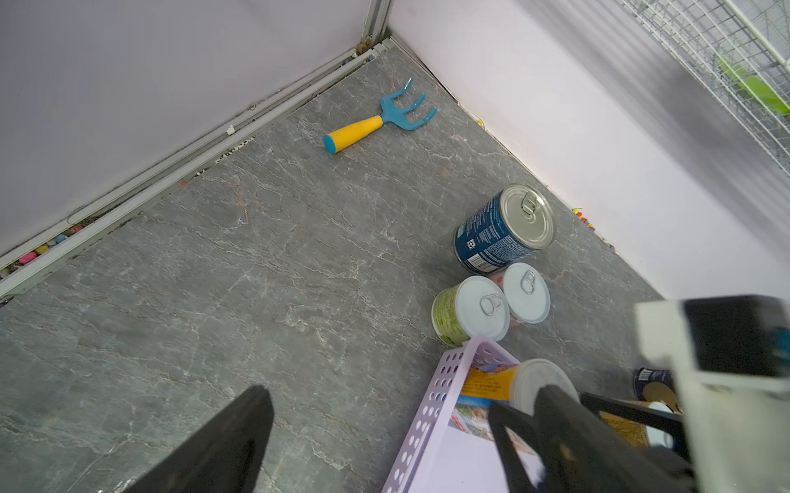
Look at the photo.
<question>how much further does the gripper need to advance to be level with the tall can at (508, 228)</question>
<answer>9.2 inches</answer>
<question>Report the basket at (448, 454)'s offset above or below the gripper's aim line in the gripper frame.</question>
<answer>10.0 inches down</answer>
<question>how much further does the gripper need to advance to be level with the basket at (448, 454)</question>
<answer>4.6 inches</answer>
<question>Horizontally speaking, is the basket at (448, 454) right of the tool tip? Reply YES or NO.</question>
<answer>YES</answer>
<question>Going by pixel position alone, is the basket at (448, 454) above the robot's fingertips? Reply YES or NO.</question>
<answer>NO</answer>
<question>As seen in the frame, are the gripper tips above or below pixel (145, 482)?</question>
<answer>above</answer>
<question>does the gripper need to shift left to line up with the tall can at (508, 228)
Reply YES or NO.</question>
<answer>NO</answer>
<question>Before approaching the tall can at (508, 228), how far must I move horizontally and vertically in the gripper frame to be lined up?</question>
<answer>5.1 inches to the right, then 1.7 inches down</answer>
